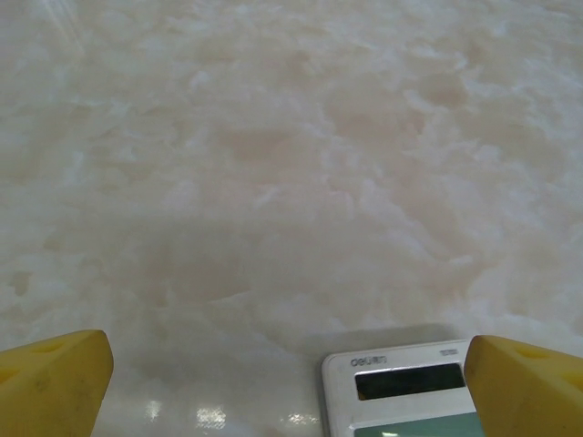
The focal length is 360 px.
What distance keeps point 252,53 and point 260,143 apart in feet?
0.28

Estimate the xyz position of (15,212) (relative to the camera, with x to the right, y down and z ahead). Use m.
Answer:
(-0.151, -0.005, 0.197)

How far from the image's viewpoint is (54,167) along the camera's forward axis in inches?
8.36

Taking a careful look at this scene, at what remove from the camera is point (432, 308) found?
0.19 metres

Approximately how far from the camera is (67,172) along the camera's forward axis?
0.21 metres

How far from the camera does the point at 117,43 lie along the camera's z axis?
0.26m

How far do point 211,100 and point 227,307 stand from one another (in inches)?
5.59

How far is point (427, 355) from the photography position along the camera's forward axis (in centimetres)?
16.6

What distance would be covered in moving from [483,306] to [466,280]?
15mm

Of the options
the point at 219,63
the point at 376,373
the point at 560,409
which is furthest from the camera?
the point at 219,63

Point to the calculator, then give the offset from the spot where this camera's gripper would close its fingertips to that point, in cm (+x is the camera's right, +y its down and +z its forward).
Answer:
[410,382], offset (5.5, 3.8, 6.6)

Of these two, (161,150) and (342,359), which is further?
(161,150)

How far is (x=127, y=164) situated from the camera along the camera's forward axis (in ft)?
0.71

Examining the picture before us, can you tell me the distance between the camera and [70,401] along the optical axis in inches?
3.05

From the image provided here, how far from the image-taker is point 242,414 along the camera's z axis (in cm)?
16.1

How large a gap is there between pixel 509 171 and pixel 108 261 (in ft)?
0.83

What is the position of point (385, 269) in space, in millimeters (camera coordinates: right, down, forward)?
(55, 26, 198)

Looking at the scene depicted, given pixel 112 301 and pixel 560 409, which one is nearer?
pixel 560 409
